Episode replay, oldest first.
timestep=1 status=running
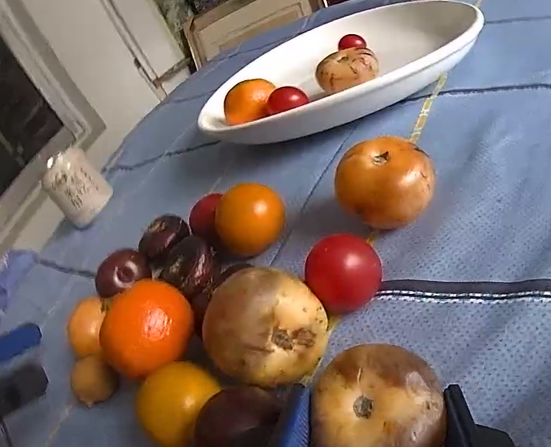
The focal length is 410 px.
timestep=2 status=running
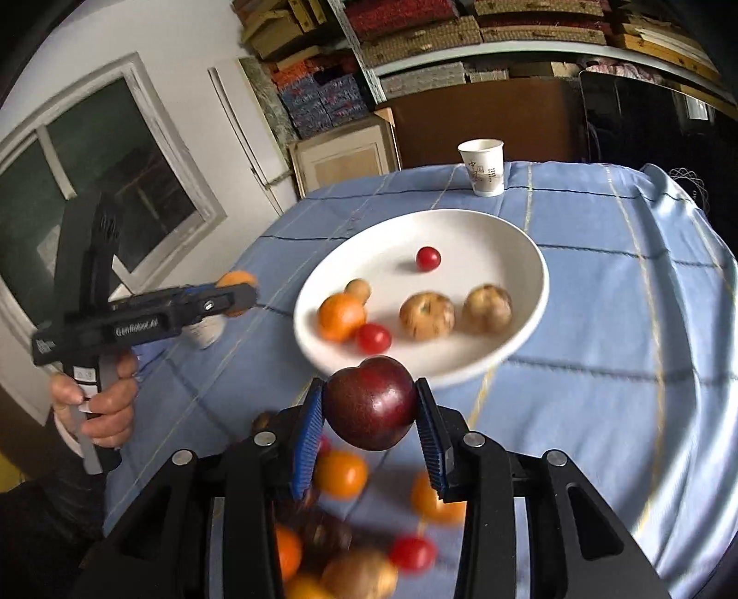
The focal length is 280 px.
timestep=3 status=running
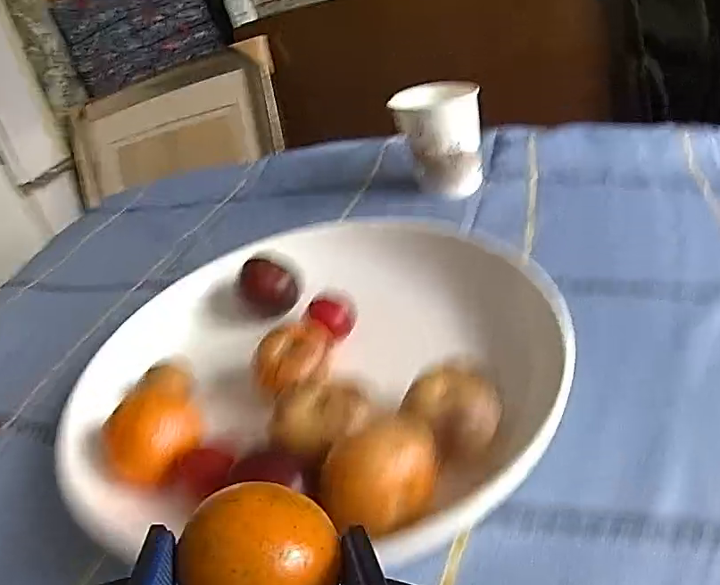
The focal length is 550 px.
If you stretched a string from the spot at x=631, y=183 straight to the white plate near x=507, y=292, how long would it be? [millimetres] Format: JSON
{"value_mm": 232}
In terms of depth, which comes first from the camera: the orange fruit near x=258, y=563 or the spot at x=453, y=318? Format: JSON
{"value": "orange fruit near x=258, y=563"}
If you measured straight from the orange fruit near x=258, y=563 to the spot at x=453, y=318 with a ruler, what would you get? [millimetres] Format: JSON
{"value_mm": 230}
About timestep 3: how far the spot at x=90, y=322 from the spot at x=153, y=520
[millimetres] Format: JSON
{"value_mm": 261}
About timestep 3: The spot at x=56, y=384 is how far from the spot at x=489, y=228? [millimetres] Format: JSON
{"value_mm": 338}
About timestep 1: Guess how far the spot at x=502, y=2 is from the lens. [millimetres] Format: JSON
{"value_mm": 372}
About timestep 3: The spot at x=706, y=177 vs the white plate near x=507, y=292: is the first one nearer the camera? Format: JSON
{"value": false}
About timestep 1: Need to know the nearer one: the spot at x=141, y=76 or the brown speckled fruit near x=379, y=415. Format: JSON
{"value": "brown speckled fruit near x=379, y=415"}
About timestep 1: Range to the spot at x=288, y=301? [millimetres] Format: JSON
{"value_mm": 138}
